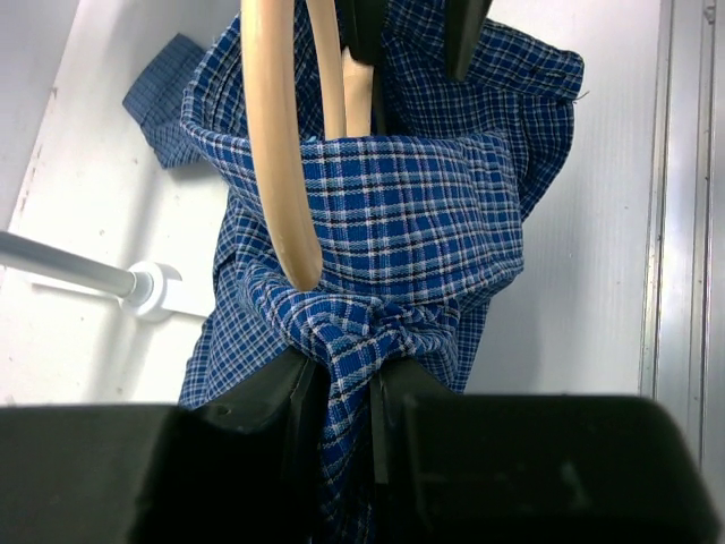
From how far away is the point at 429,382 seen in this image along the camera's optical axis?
8.8 centimetres

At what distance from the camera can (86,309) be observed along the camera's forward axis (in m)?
0.481

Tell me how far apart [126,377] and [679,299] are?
494 millimetres

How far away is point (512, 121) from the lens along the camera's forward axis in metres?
0.195

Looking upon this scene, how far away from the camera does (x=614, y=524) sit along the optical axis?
28 mm

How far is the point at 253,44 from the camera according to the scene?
0.079m

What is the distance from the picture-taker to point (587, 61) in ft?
1.192

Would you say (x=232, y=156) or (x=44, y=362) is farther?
(x=44, y=362)

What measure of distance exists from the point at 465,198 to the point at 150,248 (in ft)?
1.389

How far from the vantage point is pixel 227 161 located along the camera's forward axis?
12.1 centimetres

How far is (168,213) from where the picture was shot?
18.70 inches

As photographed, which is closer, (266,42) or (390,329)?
(266,42)

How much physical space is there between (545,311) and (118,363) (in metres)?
0.413

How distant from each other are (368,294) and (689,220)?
0.315m

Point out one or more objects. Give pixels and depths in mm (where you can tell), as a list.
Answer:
- hanger [278, 147]
- shirt [431, 227]: 124 mm

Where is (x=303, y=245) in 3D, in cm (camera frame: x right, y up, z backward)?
(-1.2, 0.5, -9.4)

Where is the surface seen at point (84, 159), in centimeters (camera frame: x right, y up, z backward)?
(-33.9, 13.6, -53.8)

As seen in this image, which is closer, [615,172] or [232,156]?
[232,156]
